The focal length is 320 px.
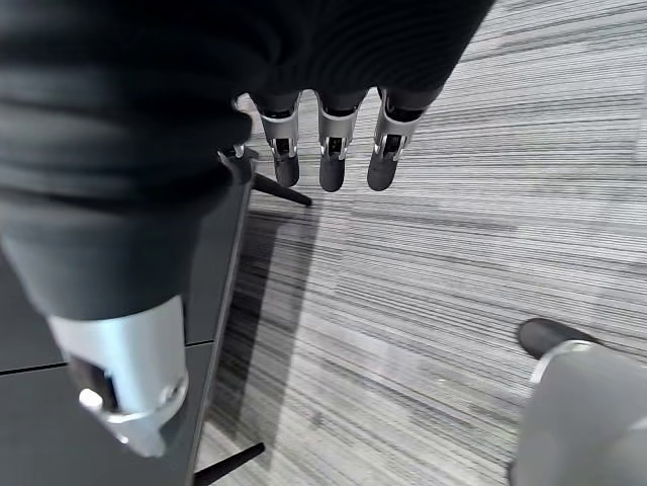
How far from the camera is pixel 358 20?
0.061 m

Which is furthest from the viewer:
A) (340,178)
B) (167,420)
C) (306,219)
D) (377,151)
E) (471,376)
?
(306,219)

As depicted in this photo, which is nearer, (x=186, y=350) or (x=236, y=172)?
(x=236, y=172)

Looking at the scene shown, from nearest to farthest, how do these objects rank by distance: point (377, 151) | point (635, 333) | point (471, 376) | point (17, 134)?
point (17, 134), point (377, 151), point (635, 333), point (471, 376)

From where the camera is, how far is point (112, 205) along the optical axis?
51mm

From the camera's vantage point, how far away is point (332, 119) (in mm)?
142

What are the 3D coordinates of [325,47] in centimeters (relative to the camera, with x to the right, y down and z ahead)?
(0.3, -4.3, 6.5)

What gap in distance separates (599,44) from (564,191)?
244mm

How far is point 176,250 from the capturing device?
6.4 cm

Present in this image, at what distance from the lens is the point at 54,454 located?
42.6 cm

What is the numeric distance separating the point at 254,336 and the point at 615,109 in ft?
2.843

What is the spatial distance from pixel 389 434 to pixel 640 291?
47.1 cm

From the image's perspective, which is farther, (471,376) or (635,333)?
(471,376)

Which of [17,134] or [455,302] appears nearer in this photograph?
[17,134]

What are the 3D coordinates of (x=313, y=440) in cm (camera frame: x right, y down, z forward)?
(1.2, 42.3, 73.6)

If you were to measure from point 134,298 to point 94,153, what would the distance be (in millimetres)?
27

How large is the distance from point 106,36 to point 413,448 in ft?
2.361

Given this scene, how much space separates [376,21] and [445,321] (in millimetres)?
612

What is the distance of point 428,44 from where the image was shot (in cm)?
7.0

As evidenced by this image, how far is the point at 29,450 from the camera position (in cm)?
40.4

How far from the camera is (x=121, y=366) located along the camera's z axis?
0.065 meters

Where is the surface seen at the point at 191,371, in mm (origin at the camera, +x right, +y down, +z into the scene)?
(-213, 208, 583)

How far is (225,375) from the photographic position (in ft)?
3.083
